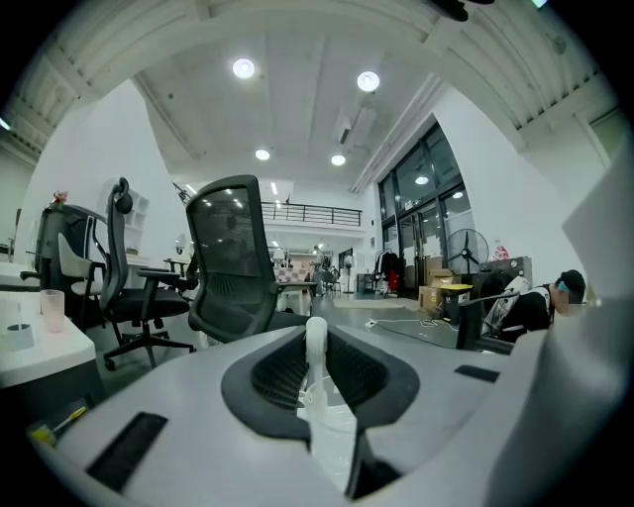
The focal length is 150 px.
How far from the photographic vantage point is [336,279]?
5229 mm

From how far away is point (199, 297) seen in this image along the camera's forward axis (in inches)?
23.45

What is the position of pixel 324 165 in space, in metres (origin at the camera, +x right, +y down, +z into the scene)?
(0.367, -3.900, 6.038)

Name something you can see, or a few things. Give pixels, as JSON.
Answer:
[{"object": "white toothbrush", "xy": [315, 368]}]

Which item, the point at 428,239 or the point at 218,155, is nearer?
the point at 428,239

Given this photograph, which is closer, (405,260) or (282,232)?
(405,260)

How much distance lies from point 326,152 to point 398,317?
6148mm

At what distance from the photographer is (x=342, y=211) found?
670.7cm

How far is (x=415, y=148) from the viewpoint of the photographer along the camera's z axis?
3.559 metres

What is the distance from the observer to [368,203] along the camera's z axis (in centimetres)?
619.8

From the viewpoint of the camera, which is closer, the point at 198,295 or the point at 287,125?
the point at 198,295

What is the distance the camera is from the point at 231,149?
190.75 inches

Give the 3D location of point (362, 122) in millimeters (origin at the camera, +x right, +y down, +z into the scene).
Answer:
(1429, -4109, 3656)

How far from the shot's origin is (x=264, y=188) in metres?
6.643

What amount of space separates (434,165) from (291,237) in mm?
5825

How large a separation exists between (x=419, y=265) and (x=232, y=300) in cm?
433.2

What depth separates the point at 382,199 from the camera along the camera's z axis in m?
5.672

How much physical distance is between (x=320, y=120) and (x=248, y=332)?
5917mm
